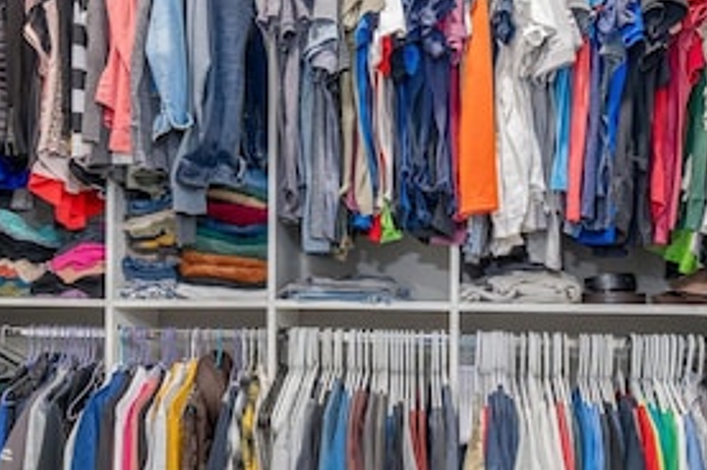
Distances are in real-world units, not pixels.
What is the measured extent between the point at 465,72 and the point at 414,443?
83 centimetres

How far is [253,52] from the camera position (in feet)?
6.14

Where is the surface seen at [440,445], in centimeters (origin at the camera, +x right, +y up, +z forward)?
(19, -47, 159)

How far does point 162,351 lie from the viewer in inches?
75.1

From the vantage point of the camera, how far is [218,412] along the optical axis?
5.59ft

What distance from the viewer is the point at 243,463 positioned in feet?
5.35

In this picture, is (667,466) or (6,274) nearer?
(667,466)

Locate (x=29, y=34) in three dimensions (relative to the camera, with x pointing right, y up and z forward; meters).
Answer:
(-0.81, 0.49, 1.87)

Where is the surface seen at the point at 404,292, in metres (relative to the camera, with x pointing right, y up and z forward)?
(0.14, -0.16, 2.02)

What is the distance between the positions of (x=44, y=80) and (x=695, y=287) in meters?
1.67

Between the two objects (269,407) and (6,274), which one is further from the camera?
(6,274)

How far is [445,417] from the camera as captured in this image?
1618 millimetres

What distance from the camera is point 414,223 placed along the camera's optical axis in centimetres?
178

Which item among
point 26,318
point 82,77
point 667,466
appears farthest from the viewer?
point 26,318

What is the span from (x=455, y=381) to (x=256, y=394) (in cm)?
48

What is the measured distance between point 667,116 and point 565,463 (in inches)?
31.2

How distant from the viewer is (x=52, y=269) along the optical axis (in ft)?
6.57

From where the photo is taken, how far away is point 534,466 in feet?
5.06

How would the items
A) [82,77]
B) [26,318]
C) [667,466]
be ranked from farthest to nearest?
[26,318], [82,77], [667,466]

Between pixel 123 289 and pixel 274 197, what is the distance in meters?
0.48

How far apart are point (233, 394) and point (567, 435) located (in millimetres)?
759

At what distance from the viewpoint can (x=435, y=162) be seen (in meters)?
1.73

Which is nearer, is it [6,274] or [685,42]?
[685,42]
